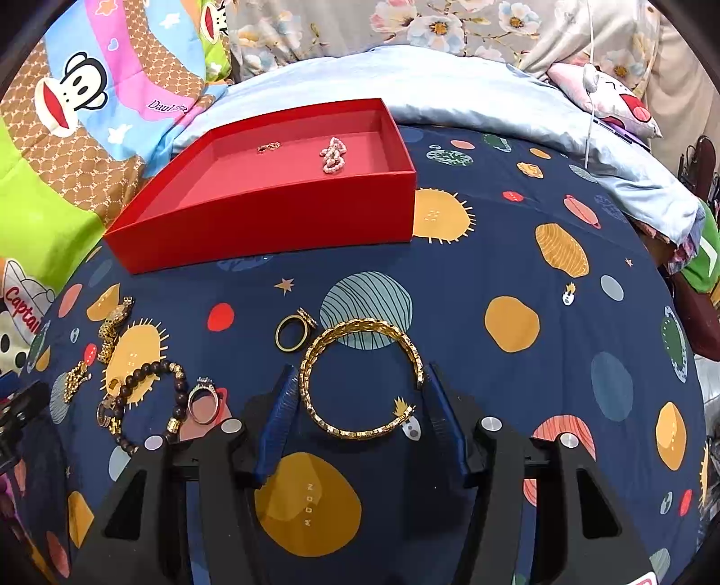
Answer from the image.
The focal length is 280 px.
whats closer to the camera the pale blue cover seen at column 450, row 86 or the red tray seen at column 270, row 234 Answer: red tray
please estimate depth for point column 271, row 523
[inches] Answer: 3.4
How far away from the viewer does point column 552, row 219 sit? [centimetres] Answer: 19.0
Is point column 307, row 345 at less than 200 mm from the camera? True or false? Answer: true
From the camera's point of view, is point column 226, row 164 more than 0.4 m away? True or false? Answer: false
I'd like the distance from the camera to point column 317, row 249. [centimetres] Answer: 17.6
